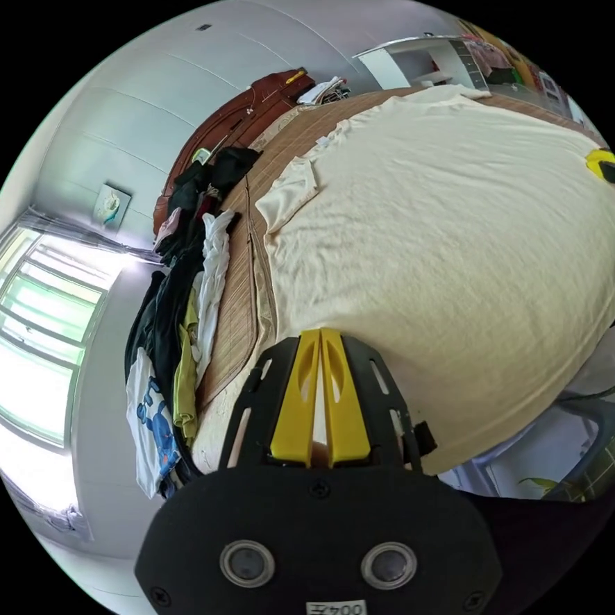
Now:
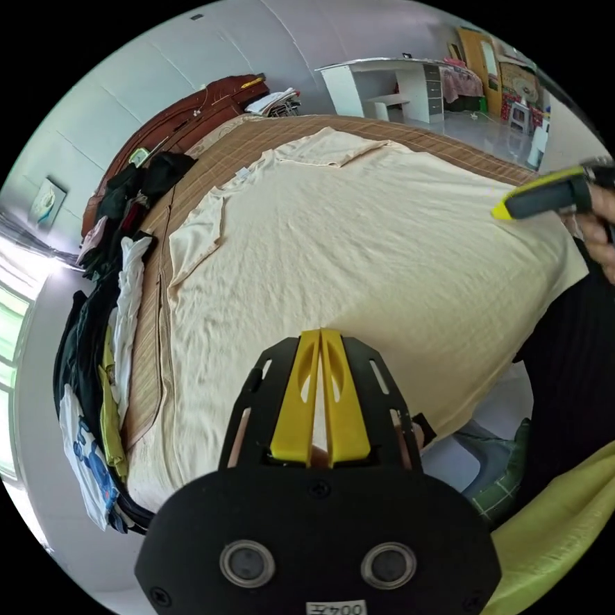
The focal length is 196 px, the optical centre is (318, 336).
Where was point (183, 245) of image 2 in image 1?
[274, 204]
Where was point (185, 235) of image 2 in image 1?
[275, 196]
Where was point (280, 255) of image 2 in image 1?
[395, 181]
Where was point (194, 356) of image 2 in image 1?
[305, 284]
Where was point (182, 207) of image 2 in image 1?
[261, 184]
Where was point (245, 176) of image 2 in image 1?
[326, 143]
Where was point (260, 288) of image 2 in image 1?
[382, 207]
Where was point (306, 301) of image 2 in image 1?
[443, 204]
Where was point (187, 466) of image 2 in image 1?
hidden
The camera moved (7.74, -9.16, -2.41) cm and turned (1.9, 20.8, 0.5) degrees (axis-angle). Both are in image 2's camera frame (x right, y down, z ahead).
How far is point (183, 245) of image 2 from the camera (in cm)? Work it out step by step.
Match in image 1: (274, 204)
Lens distortion: too large to triangulate
Depth ≈ 38.2 cm
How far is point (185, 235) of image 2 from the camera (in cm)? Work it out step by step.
Match in image 1: (275, 196)
Lens distortion: too large to triangulate
Depth ≈ 39.4 cm
